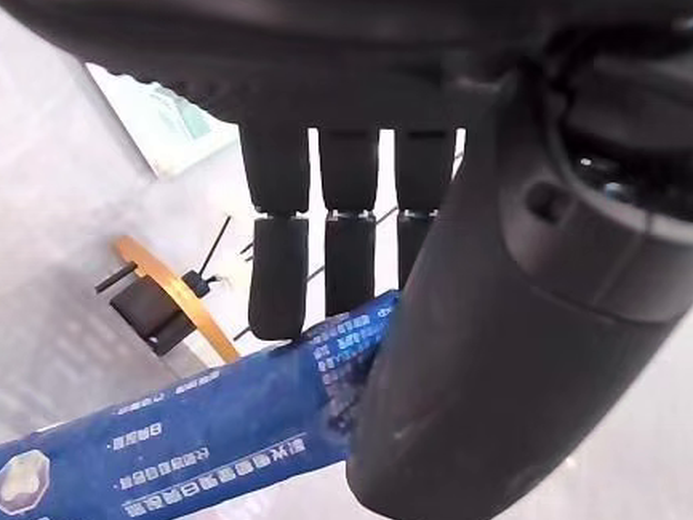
Question: Please tell me the depth of pixel [415, 290] as seen from the camera. [cm]
Answer: 6.9 centimeters

Question: What depth would a depth sensor at the camera report for pixel [93, 514], in cm?
Answer: 12.4 centimeters

Question: Depth reading at pixel [506, 474], in cm?
Answer: 6.6 centimeters

Question: If you measured straight from pixel [93, 514] to pixel [144, 400] with a ruler, what would you get, in cm?
Answer: 2.9 centimeters

Question: Which is the closer of the two, pixel [492, 508] or pixel [260, 308]?
Answer: Pixel [492, 508]

Question: How far back from the lens is pixel [268, 168], in cm?
Answer: 13.1 centimeters

